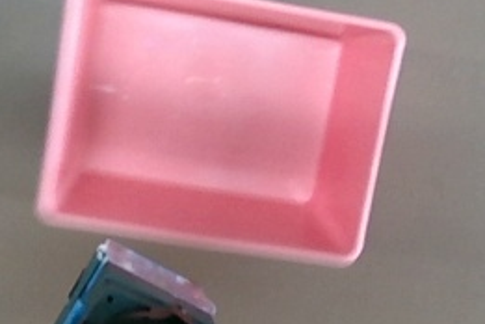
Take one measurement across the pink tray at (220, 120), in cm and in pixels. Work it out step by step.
Actual size ~ 14.3 cm
Opposite edges: (55, 93), (380, 151)
Size in the image = sqrt((380 - 55)**2 + (151 - 93)**2) = 330 px
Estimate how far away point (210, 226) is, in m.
0.33
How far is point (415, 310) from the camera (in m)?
0.40
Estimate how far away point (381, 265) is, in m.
0.40
